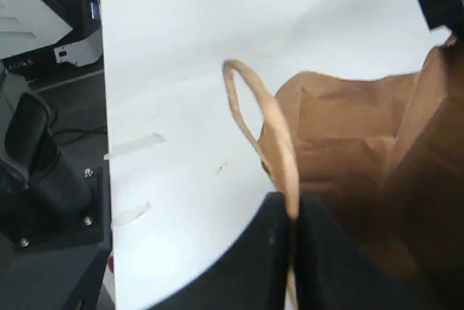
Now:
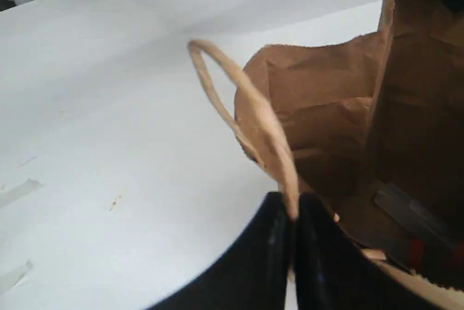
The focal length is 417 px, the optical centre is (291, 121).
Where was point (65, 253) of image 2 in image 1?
[177, 201]
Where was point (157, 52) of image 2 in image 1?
[272, 37]
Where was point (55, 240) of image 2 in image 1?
[171, 188]
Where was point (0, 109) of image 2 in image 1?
[136, 68]
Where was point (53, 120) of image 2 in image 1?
[179, 85]
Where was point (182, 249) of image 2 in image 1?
hidden
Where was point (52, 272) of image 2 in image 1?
[165, 215]
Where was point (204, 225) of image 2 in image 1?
hidden
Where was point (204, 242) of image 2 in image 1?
hidden
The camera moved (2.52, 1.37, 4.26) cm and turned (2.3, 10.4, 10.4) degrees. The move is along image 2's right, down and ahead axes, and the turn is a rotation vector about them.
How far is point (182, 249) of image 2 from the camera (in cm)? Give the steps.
Same point in image 1: hidden, so can't triangulate
Estimated depth ≈ 43.0 cm
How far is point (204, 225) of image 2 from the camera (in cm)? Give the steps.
Same point in image 1: hidden, so can't triangulate
Estimated depth ≈ 44.6 cm
